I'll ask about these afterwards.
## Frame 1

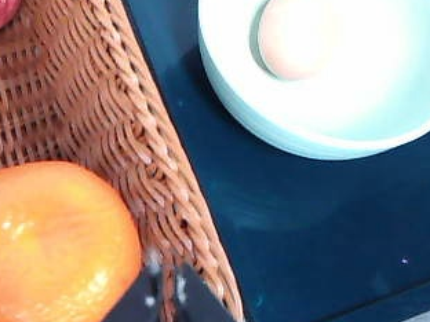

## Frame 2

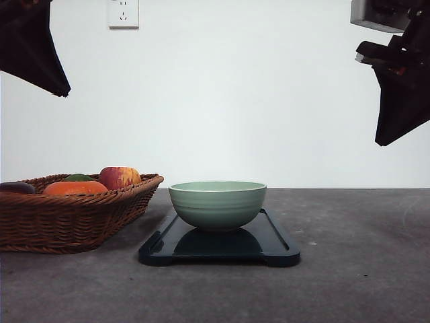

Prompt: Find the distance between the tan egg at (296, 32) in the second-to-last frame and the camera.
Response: 36.0 cm.

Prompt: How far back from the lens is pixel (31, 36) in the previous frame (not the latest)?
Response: 32.3 cm.

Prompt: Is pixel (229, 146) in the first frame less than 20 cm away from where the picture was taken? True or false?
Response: False.

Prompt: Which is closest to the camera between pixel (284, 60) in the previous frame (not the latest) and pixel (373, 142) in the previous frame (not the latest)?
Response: Pixel (373, 142) in the previous frame (not the latest).

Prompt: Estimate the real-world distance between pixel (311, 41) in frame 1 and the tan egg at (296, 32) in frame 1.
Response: 1.1 cm.

